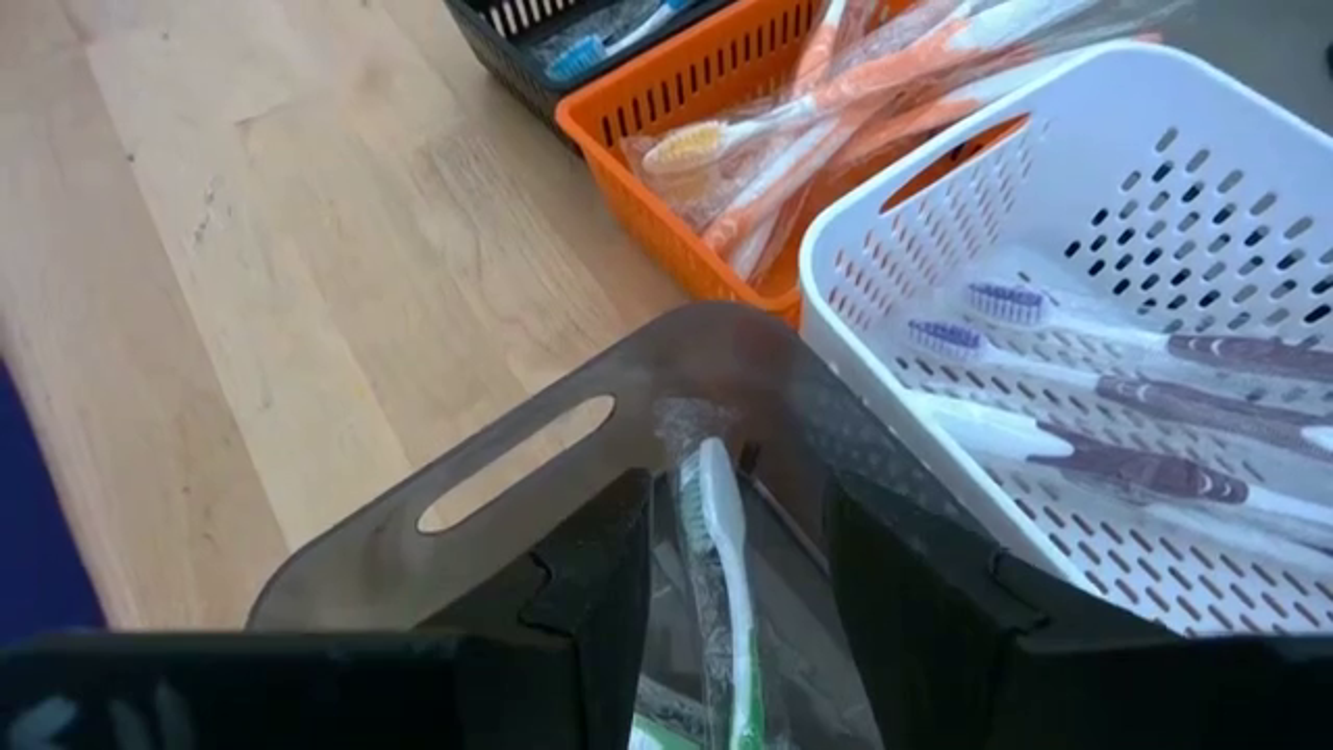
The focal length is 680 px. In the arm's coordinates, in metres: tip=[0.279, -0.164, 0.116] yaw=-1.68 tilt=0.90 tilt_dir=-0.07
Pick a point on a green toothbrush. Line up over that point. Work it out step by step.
Green toothbrush: pixel (713, 546)
Going straight down, the gripper lands at: (720, 614)
Error right in the picture ≈ -0.002 m
Error up in the picture ≈ 0.018 m
Picture right, in the arm's axes = (cos(yaw), sin(yaw)) = (cos(-1.68), sin(-1.68)) = (-0.109, -0.994)
Picture up, in the arm's axes = (-sin(yaw), cos(yaw)) = (0.994, -0.109)
Move = error right · picture right + error up · picture up = -0.002 · (-0.109, -0.994) + 0.018 · (0.994, -0.109) = (0.018, 0.000) m
New position = tip + move = (0.279, -0.164) + (0.018, 0.000) = (0.297, -0.164) m
Length of the move = √(0.018² + 0.000²) = 0.018 m
Already lined up (within 0.02 m)? 0.018 < 0.02, so yes
